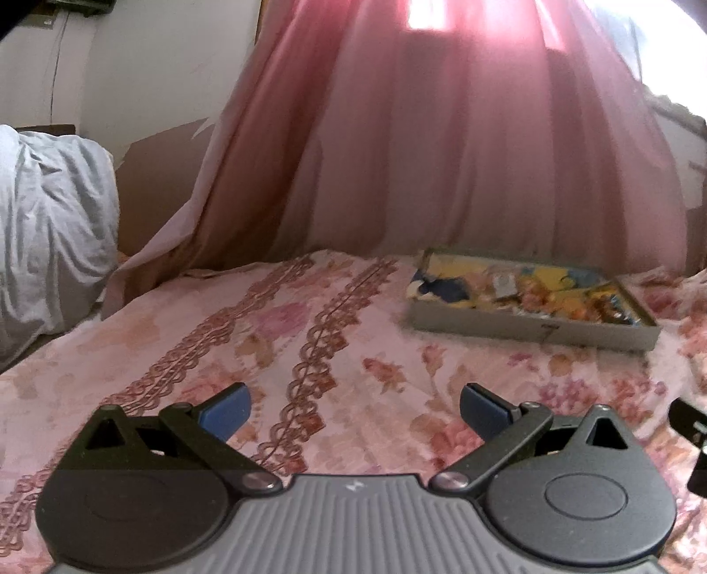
Q1. Range to the snacks at x=544, y=294? Use centimeters.
A1. 40.0 centimeters

Q2. Is pixel x=136, y=213 in front of the floral bedsheet at x=186, y=336, as seen from the camera?
A2. No

Q3. Is pixel x=374, y=154 nearer than 50 centimeters to the camera or not?
A3. No

Q4. Would you say pixel x=209, y=95 is behind pixel x=325, y=325, depth-wise, from the camera's view?
A4. Yes

Q5. Depth of pixel x=119, y=168 from the viewer? Use centimeters.
A5. 83.2 centimeters

Q6. Estimate the camera's range to pixel x=304, y=329. Use centimeters.
A6. 37.7 centimeters

Q7. What distance separates pixel x=213, y=352 from the camera? Use centimeters.
A7. 37.6 centimeters

Q8. Quick check: how far is the floral bedsheet at x=186, y=336 from the snacks at x=544, y=294? Use centimeters.
A8. 49.2 centimeters

